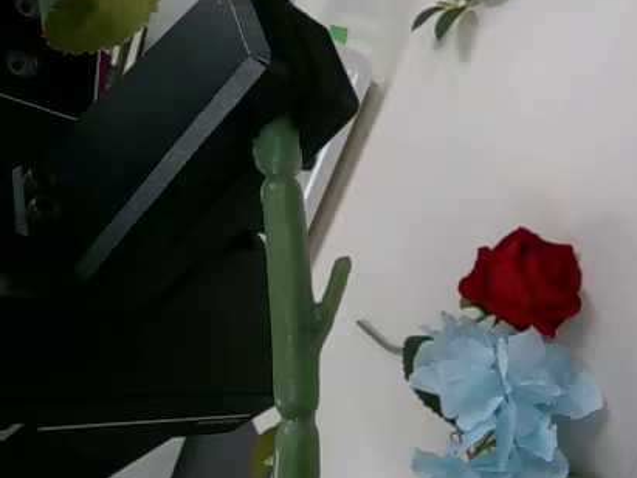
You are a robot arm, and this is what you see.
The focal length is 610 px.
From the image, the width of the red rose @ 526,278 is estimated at 0.083 metres.
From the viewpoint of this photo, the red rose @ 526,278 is 0.431 metres away.
